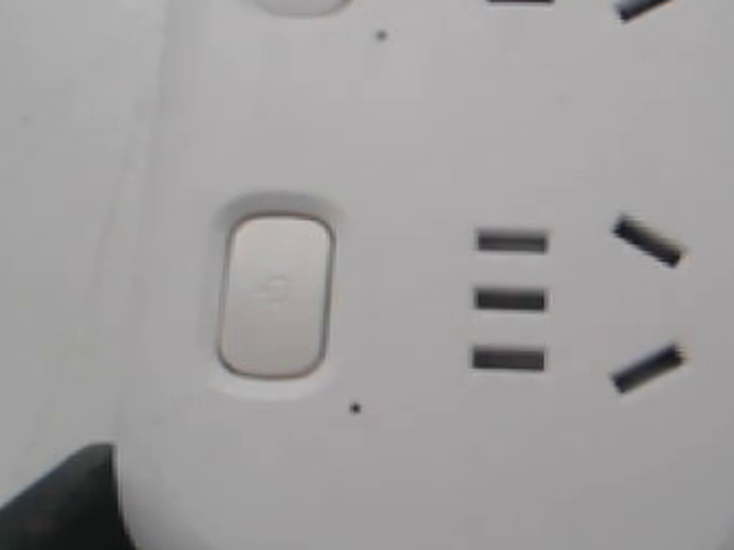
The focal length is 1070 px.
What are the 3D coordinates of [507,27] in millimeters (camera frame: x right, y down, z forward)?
(14, -24, 104)

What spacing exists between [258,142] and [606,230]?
34 millimetres

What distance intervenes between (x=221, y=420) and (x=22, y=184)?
0.071 meters

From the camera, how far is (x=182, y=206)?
10.4 cm

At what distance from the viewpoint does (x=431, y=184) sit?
101 millimetres

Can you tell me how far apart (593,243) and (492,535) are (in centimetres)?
2.8

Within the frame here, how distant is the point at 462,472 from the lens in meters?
0.094

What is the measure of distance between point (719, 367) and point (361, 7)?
0.049 metres

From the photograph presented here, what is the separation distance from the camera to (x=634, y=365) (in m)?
0.095

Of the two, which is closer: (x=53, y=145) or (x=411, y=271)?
(x=411, y=271)

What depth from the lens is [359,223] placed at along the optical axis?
0.101 meters

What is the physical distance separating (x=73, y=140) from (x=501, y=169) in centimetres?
7.7

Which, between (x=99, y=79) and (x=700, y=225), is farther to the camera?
(x=99, y=79)

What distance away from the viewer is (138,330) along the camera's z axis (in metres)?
0.102

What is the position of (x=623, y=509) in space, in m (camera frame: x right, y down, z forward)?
(0.022, 0.020, 0.091)

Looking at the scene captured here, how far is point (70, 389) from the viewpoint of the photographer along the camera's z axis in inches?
5.72

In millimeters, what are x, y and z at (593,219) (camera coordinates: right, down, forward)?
(21, -5, 98)

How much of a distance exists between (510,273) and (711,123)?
0.024m

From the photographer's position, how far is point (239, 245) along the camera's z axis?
0.102 meters

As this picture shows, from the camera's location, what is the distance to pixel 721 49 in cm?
10.2
